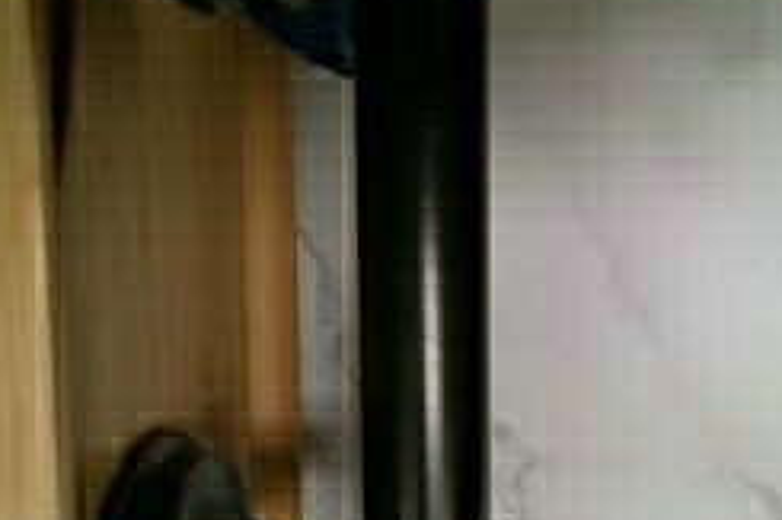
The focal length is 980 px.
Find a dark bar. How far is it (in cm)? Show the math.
Pixel: (422, 59)
Edge pixels: (360, 253), (487, 253)
Span in the image = 487 - 360 = 127 px
True span: about 2.0 cm
Distance from the camera = focal length * true span / span in the image = 980 * 2.0 / 127 = 15.4 cm
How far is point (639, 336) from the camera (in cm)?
24.0
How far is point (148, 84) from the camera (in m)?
0.162
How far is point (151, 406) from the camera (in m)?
0.166
